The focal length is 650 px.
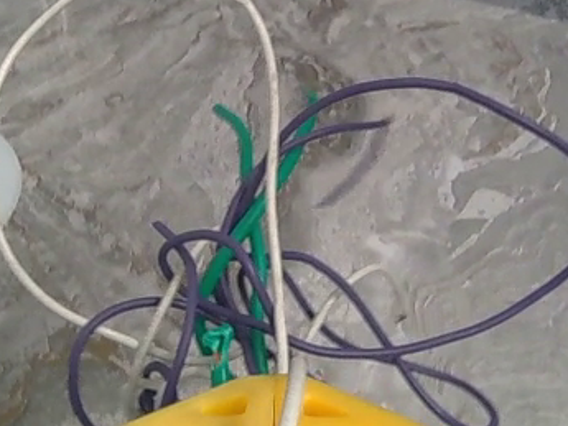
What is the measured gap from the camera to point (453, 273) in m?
0.326

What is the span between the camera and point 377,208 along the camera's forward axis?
354 mm

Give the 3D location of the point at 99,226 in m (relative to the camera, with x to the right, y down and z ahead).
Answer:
(-0.096, 0.007, 0.334)

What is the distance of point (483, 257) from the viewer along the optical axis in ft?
1.096

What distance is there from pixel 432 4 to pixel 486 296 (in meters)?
0.282

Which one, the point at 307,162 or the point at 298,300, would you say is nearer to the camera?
the point at 298,300

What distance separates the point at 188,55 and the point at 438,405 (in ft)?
0.932

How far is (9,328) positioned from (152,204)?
0.314 feet

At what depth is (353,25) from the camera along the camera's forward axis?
48.1 cm

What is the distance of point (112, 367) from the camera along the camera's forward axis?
281 mm

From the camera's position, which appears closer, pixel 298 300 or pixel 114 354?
pixel 114 354

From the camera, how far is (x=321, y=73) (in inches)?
17.19

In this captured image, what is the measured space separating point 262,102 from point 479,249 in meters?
0.162

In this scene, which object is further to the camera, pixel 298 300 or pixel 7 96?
pixel 7 96

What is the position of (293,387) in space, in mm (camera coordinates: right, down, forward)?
(1, 21, 81)

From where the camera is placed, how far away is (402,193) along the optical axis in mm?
363

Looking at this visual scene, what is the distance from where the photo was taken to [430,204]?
0.358 m

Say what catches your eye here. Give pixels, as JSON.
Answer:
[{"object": "cables", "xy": [256, 254]}]
